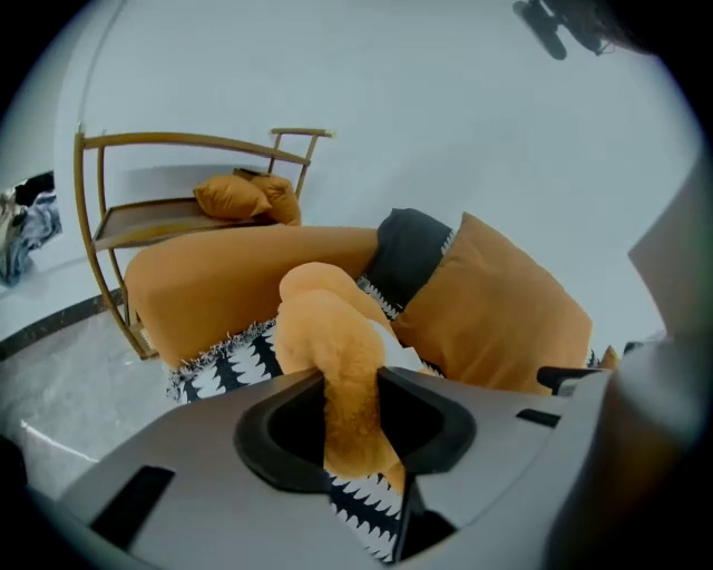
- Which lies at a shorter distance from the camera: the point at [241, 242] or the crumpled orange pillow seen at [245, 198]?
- the point at [241, 242]
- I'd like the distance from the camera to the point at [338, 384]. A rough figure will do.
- 83 mm
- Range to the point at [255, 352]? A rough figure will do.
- 239 mm
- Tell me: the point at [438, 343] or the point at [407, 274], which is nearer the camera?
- the point at [438, 343]
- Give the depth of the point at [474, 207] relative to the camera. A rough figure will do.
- 419 mm
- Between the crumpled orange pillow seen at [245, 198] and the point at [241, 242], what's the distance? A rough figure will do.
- 248 mm
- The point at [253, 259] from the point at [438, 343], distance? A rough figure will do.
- 362 mm
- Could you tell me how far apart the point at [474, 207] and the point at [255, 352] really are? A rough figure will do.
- 659 mm
